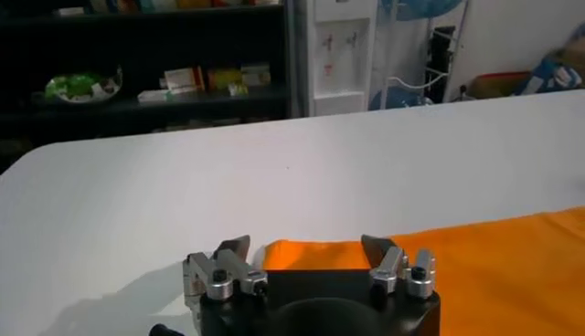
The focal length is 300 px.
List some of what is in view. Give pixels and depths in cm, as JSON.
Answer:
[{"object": "orange hem", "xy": [315, 254], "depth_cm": 23.8}]

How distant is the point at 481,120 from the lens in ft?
1.346

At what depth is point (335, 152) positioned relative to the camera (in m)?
0.359

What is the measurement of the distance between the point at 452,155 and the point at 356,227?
16.6cm

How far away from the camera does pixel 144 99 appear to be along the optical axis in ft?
4.683

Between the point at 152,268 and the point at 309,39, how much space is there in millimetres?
1192

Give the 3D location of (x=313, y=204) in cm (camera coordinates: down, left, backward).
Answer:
(3.2, -1.8, -28.7)

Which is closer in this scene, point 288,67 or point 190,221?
point 190,221

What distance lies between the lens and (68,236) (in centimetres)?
26.9

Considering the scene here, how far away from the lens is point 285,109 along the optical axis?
153.8 cm

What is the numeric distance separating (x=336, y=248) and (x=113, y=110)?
1468mm

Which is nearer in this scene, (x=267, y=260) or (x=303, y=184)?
(x=267, y=260)

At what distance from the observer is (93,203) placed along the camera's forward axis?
30.5cm

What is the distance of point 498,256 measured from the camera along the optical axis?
0.749ft

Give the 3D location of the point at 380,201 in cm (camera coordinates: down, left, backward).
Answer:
(2.9, -8.1, -28.6)

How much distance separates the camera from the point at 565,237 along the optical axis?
9.39 inches

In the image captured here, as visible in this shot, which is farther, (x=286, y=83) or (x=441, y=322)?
(x=286, y=83)

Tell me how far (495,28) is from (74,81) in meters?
2.236
